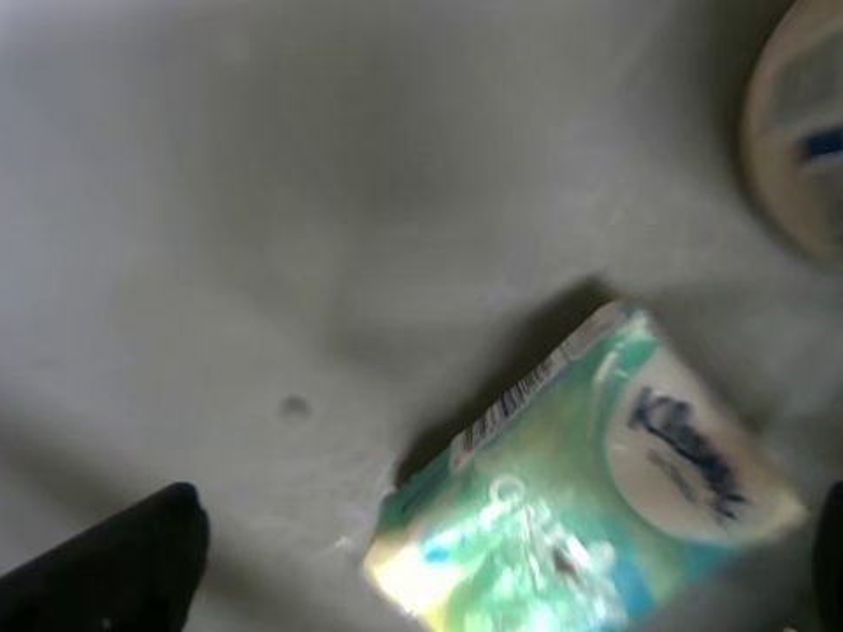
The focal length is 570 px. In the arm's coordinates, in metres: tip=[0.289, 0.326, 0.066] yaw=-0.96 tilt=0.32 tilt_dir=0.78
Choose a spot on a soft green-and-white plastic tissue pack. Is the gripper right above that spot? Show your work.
Soft green-and-white plastic tissue pack: pixel (531, 567)
Going straight down, the gripper lands at: (476, 473)
Offset right in the image: about 0.012 m
Offset up in the image: about -0.019 m
Image right, in the arm's axes = (cos(yaw), sin(yaw)) = (cos(-0.96), sin(-0.96)) = (0.574, -0.819)
Image up, in the arm's axes = (-sin(yaw), cos(yaw)) = (0.819, 0.574)
Move = offset right * image right + offset up * image up = 0.012 * (0.574, -0.819) + (-0.019) * (0.819, 0.574) = (-0.009, -0.021) m
New position = tip + move = (0.289, 0.326) + (-0.009, -0.021) = (0.280, 0.305) m
Distance to move = sqrt((-0.009)^2 + (-0.021)^2) = 0.023 m
Lined up (within 0.02 m)? 0.023 >= 0.02, so no
